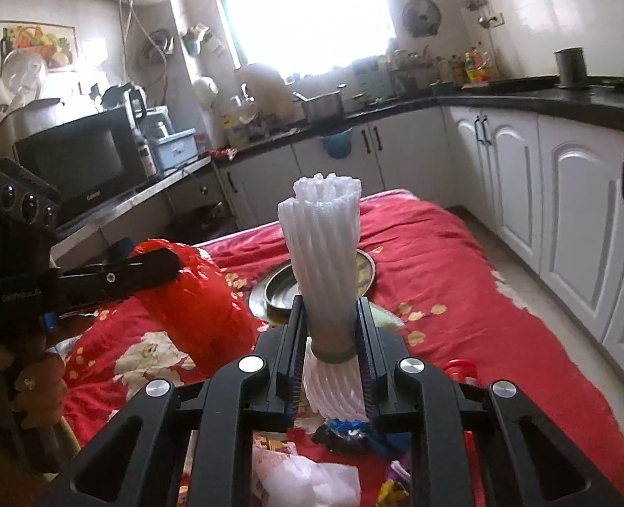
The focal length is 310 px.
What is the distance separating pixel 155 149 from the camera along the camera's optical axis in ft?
3.78

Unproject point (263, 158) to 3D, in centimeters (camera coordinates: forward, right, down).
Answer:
(161.6, -27.1, -51.8)

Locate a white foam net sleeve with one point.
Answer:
(326, 243)

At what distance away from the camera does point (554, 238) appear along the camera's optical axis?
0.77m

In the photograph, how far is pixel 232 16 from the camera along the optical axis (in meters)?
1.70

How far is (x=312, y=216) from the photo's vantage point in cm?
10.6

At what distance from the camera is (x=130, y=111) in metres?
0.96

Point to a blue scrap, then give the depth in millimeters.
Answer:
[358, 437], 223 millimeters

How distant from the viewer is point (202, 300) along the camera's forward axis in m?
0.15

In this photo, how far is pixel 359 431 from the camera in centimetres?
22.4

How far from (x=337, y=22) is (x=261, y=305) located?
2.09 meters

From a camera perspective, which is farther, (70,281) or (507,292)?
(507,292)

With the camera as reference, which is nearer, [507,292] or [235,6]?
[507,292]

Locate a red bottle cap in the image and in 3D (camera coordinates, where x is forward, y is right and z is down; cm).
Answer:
[461,370], at (23.9, 13.2, 10.8)

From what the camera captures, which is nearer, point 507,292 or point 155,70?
point 507,292

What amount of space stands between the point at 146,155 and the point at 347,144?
0.97 meters

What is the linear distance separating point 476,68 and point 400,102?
1.910 ft

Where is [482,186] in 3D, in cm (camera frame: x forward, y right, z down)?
(125.4, 80.1, -30.8)

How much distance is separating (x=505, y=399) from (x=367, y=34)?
2279 mm

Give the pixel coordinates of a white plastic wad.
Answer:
[313, 497]

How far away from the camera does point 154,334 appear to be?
482 mm
